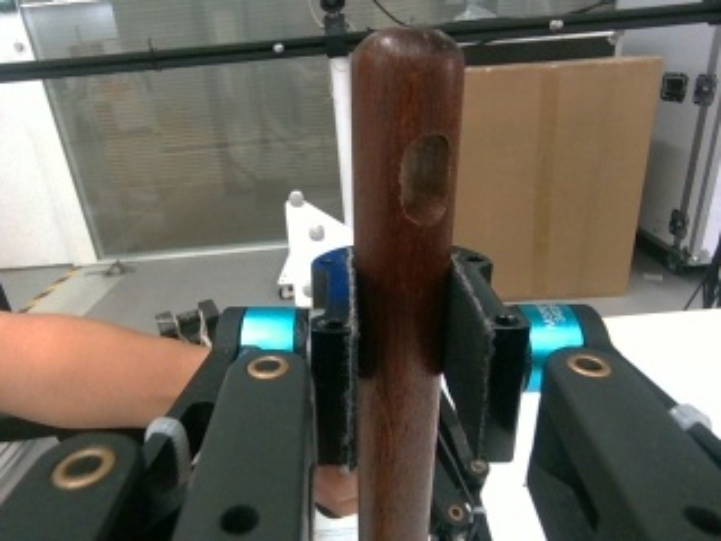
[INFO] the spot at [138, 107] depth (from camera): 2.45 meters
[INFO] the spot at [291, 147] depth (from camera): 2.56 meters
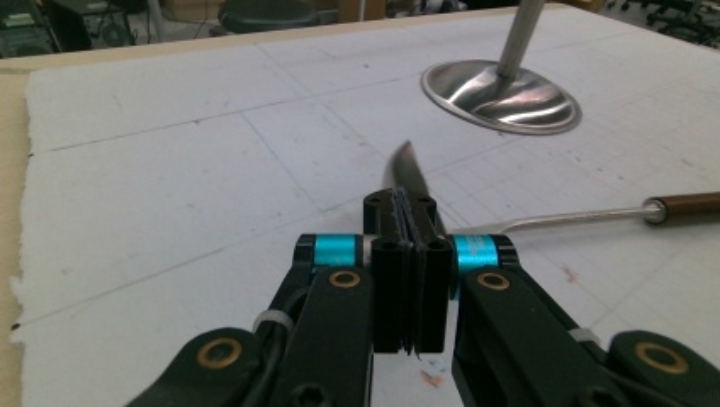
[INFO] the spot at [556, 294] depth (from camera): 0.18 meters
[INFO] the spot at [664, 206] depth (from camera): 0.22 meters
